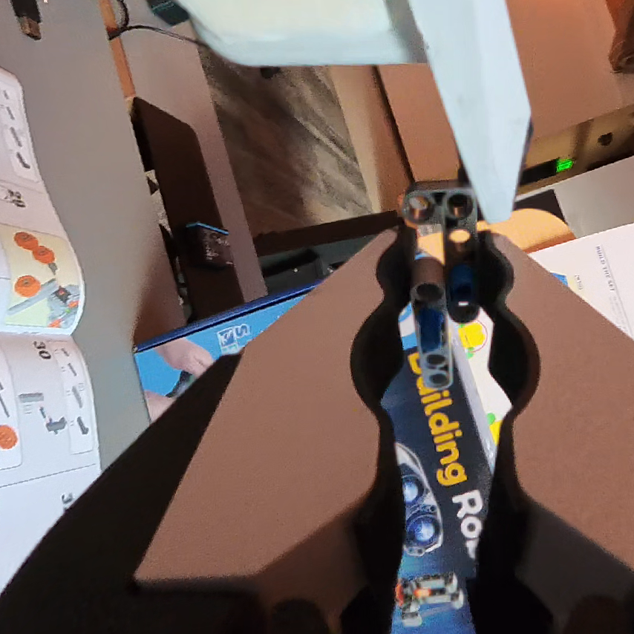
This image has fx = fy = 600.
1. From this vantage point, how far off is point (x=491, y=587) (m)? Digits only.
0.369
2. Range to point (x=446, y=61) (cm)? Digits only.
10.3
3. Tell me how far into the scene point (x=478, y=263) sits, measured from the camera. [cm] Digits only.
12.7
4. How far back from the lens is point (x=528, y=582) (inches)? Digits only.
2.8
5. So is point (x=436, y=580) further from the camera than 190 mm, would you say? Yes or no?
Yes
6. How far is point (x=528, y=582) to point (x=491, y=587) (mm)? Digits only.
339
